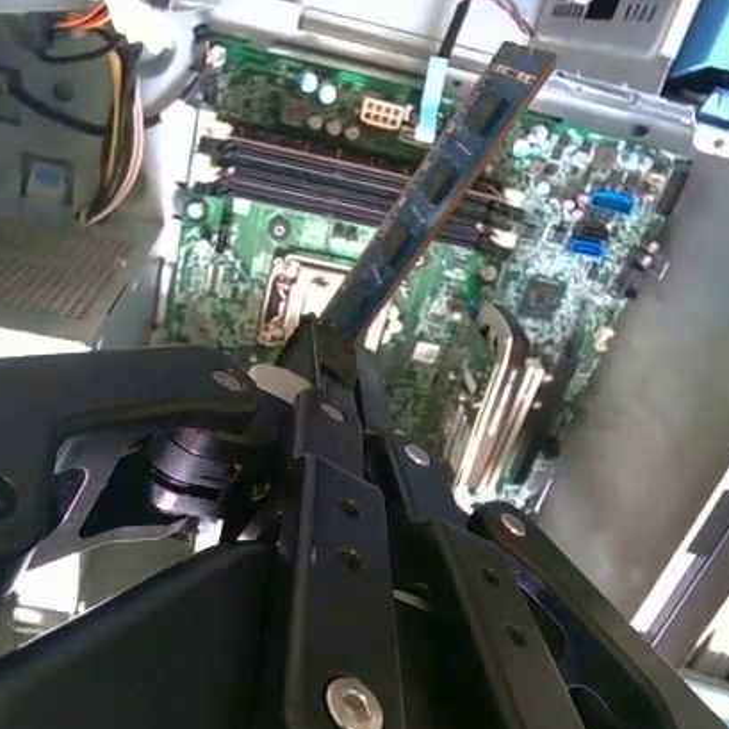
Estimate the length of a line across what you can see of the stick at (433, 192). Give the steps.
True span ≈ 7.3 cm
Endpoints: (331, 341), (533, 49)
Apparent span = √((533 − 331)² + (341 − 49)²) = 355 px
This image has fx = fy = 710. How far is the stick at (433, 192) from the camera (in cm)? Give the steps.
Distance = focal length × true span / apparent span = 710 × 7.3 / 355 = 14.6 cm
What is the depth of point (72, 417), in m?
0.084
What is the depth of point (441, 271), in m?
0.375
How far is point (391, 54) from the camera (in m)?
0.335
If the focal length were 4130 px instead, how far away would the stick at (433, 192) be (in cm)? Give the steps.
Distance = focal length × true span / apparent span = 4130 × 7.3 / 355 = 84.9 cm
